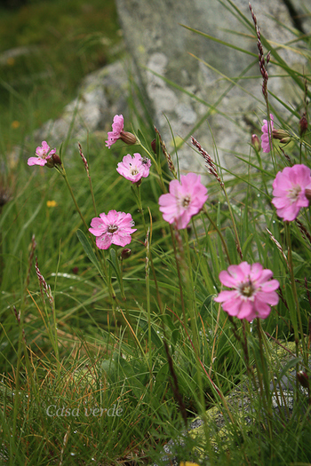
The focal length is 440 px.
Check which of the narrow green leaf @ (90, 252) and the pink flower @ (248, 291) is farther from the camera.
The narrow green leaf.
Work out whether pixel (253, 311) or pixel (139, 167) is the more distant one.
Pixel (139, 167).
What depth would a depth sensor at the camera report for the slender green stem @ (296, 300)?
7.1 inches.
Where along the depth axis is pixel (258, 283), counting from the camera?
6.4 inches.
What's the z-distance of pixel (180, 187) from the camera?
6.7 inches.
